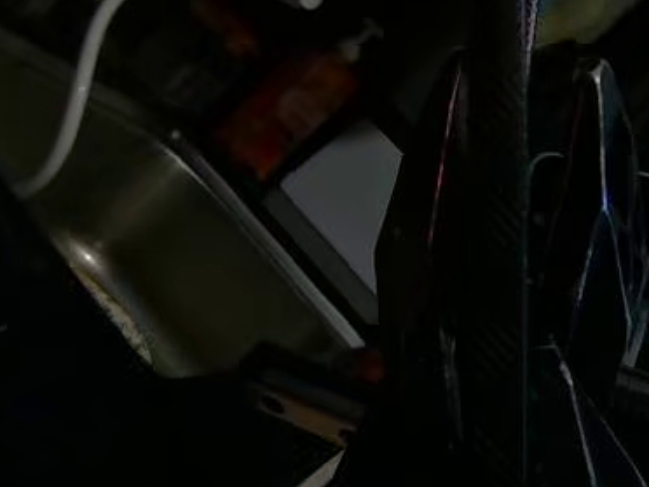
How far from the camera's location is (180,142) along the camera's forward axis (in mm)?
776

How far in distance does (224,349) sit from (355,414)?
2.146 feet

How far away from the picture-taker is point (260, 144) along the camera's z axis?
85.8 centimetres

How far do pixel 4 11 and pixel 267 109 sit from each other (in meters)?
0.317

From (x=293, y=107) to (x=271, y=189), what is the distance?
10.1 cm

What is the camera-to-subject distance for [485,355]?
0.070m

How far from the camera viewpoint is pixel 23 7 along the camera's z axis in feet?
2.059

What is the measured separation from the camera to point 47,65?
24.44 inches

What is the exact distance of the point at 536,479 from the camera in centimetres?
6.8

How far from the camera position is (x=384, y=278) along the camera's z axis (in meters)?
0.101

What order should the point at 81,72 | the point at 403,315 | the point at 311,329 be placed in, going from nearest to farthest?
the point at 403,315, the point at 81,72, the point at 311,329

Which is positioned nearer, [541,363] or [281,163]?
[541,363]

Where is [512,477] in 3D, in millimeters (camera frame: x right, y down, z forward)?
(19, 23, 69)

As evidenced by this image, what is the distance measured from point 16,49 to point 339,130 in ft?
1.290

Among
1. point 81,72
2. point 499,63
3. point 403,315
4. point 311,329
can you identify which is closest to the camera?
point 499,63

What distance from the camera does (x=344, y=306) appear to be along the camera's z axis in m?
0.785

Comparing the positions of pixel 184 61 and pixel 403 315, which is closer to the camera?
pixel 403 315

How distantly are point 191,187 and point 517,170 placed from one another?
2.399 ft

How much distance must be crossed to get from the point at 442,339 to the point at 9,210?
0.321 metres

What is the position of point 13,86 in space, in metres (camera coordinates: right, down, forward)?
(-0.251, -0.128, 0.607)

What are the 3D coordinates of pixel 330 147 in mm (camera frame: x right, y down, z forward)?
(9, -120, 891)

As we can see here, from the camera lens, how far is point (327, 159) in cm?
89.2

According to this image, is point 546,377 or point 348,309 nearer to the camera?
point 546,377
